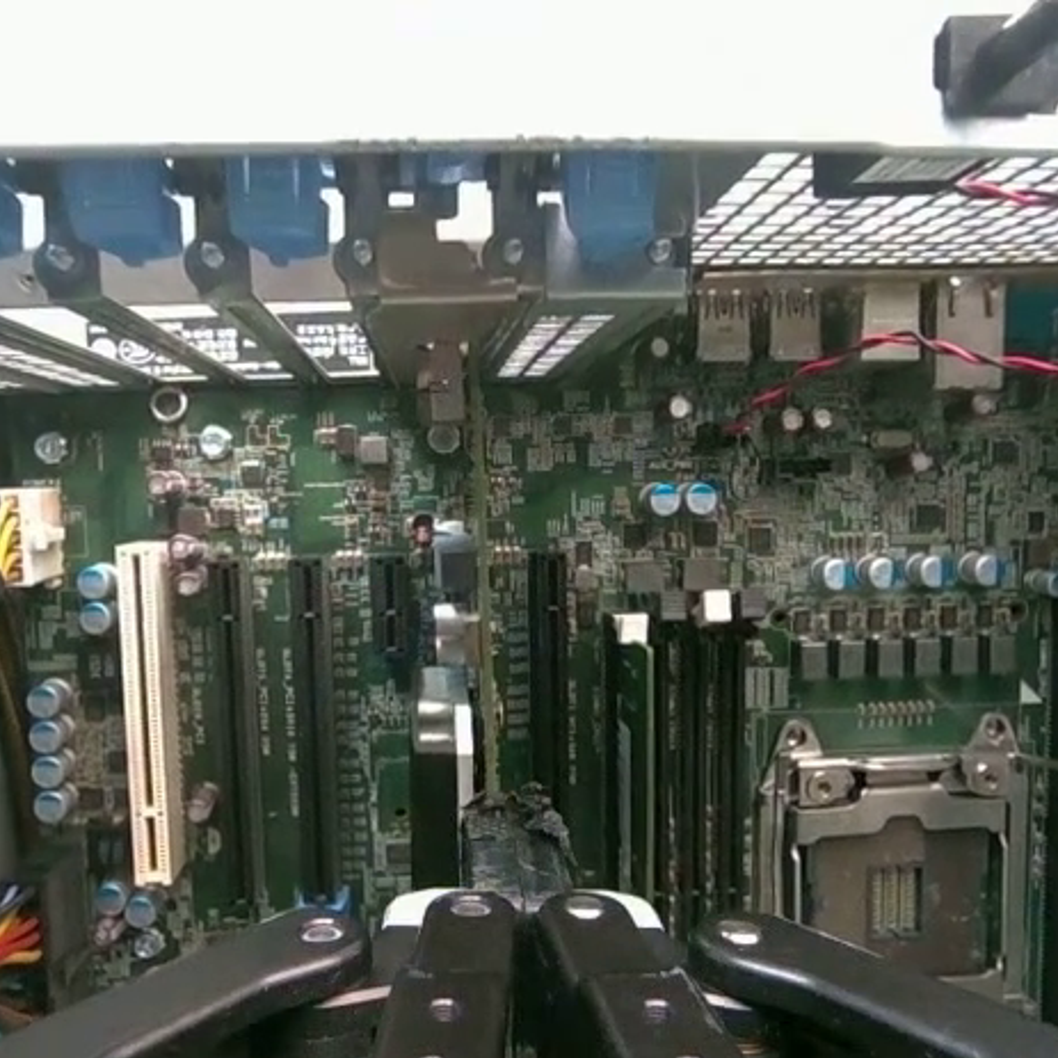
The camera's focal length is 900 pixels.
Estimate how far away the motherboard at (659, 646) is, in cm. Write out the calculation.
Real span: about 27.3 cm
Endpoints: (29, 628), (1048, 658)
Apparent span = sqrt((1048 - 29)^2 + (658 - 628)^2) = 1019 px
Depth = focal length * real span / apparent span = 900 * 27.3 / 1019 = 24.1 cm
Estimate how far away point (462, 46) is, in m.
0.081
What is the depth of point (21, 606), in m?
0.230
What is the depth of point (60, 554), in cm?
22.7
